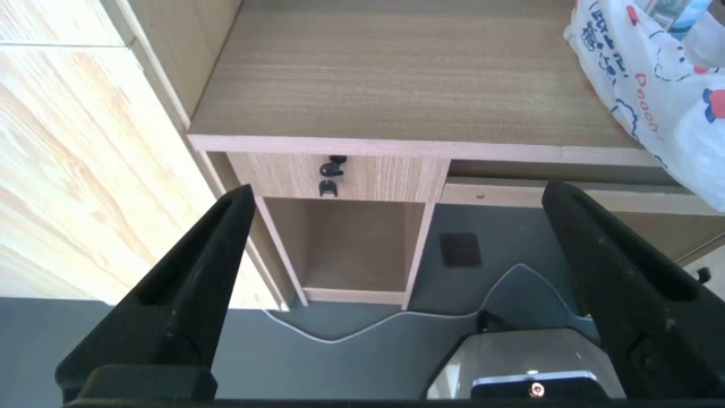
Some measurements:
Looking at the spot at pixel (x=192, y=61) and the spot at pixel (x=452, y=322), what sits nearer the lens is the spot at pixel (x=192, y=61).
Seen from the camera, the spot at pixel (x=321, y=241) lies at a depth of one hundred one centimetres.
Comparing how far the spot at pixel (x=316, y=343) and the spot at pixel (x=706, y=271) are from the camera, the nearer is the spot at pixel (x=706, y=271).
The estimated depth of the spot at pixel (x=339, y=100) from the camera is forty-six centimetres.
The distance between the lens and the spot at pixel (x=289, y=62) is fifty centimetres.
